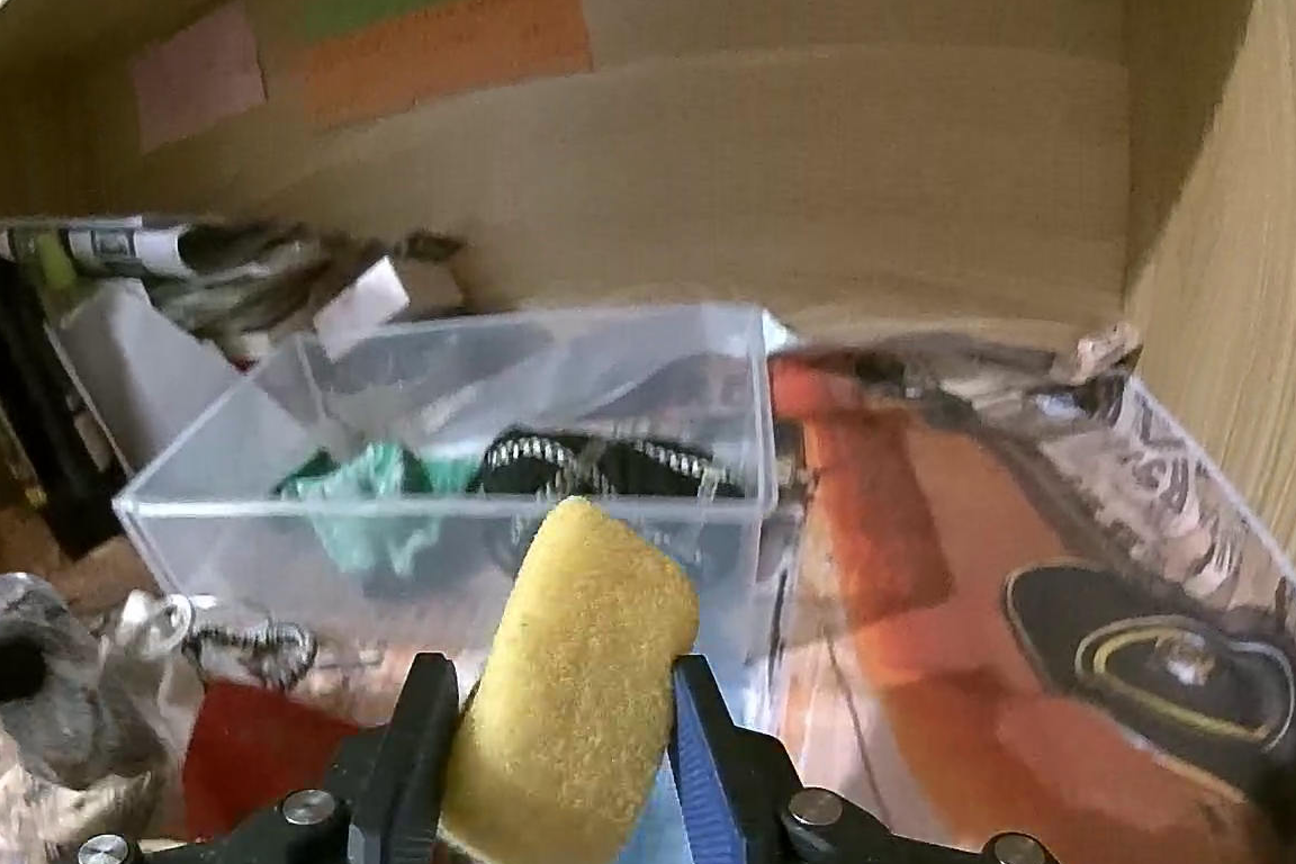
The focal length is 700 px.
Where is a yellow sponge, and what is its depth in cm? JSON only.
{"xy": [570, 714], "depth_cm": 10.2}
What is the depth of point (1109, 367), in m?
0.30
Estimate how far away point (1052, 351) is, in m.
0.34
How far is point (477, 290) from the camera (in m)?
0.45
